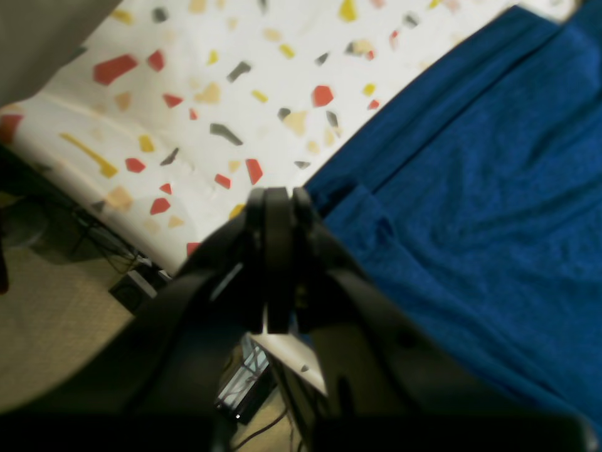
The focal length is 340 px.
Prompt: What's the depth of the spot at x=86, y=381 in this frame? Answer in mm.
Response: 51

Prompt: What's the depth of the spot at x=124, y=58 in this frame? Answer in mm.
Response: 163

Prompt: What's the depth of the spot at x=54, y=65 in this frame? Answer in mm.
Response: 162

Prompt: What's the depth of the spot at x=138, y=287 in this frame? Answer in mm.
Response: 862

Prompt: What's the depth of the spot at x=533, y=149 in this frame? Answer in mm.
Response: 239

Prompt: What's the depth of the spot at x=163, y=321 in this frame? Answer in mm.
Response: 65

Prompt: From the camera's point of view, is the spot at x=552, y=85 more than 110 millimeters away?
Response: yep

